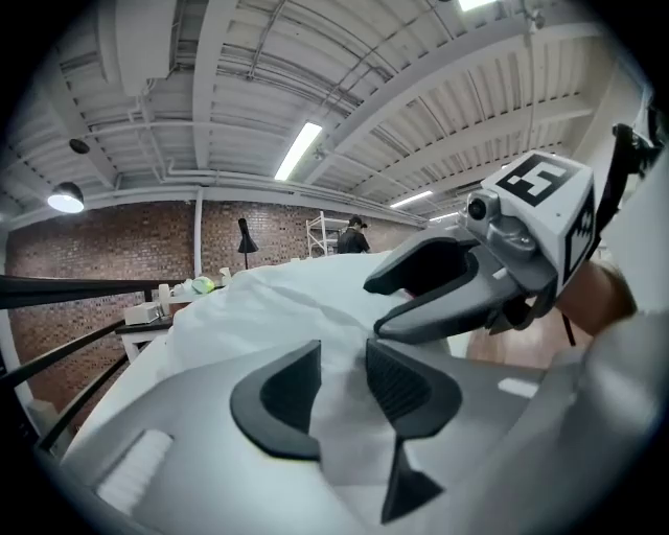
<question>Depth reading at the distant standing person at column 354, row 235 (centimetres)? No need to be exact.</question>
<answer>201 centimetres</answer>
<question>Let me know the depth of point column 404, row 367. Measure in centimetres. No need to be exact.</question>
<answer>7 centimetres</answer>
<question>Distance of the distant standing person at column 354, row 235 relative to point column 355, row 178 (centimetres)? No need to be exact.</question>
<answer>226 centimetres</answer>
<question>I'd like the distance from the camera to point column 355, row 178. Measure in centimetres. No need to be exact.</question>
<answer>350 centimetres</answer>
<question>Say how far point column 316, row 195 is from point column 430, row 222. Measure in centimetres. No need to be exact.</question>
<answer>409 centimetres</answer>
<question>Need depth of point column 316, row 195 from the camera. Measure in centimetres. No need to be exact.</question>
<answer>353 centimetres</answer>
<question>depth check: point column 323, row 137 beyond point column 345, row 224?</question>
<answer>no</answer>
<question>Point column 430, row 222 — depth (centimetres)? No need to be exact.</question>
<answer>510 centimetres</answer>
